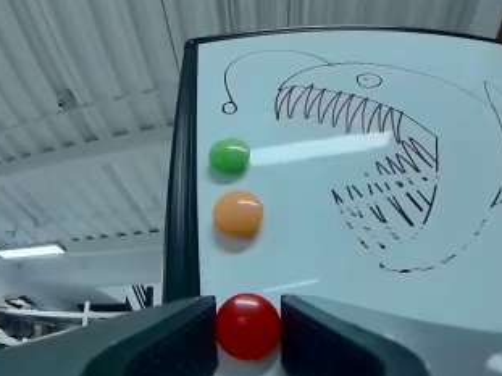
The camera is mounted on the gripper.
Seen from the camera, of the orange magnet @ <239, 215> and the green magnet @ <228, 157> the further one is the green magnet.
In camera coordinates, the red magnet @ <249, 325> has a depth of 0.099 meters.
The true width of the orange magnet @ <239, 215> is 0.028 meters.
